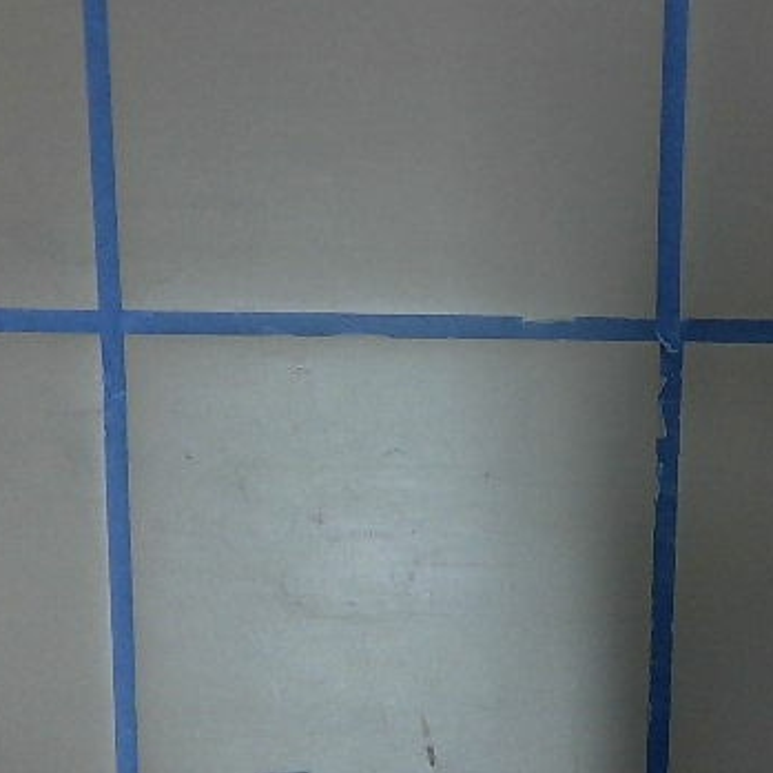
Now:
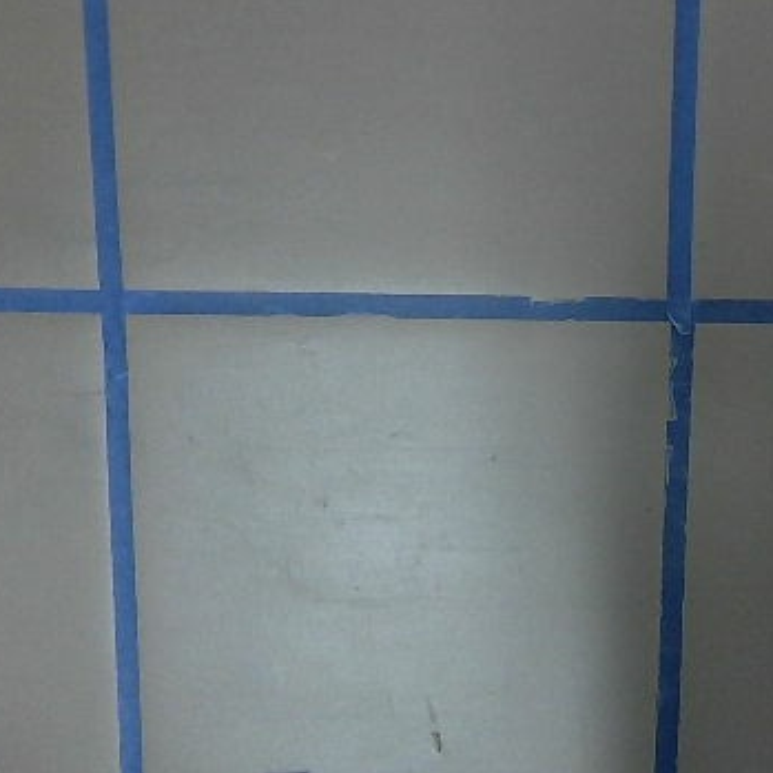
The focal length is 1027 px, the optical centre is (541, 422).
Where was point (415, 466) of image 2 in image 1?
[409, 483]
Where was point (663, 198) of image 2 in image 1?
[652, 220]
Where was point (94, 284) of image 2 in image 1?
[93, 305]
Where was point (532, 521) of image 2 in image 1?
[525, 537]
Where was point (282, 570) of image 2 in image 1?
[278, 586]
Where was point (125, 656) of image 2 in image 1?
[122, 672]
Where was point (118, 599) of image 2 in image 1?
[115, 615]
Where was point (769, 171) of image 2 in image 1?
[756, 194]
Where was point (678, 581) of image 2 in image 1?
[669, 596]
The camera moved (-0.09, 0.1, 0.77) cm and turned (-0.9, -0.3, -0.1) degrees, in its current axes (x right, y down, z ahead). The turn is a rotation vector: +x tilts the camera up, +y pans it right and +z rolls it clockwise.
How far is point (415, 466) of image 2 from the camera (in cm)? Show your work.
Match in image 1: (409, 483)
Lens distortion: small
Corrected for the turn = (409, 483) rotated by (0.9, 0.3, 0.1) degrees = (414, 467)
Shift in x = 414 − 415 = -1 px, too small to triangulate
Depth by eye ≈ 44.3 cm
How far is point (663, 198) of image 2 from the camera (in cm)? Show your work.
Match in image 1: (652, 220)
Lens distortion: small
Corrected for the turn = (652, 220) rotated by (0.9, 0.3, 0.1) degrees = (658, 203)
Shift in x = 658 − 663 = -5 px, too small to triangulate
Depth by eye ≈ 42.4 cm
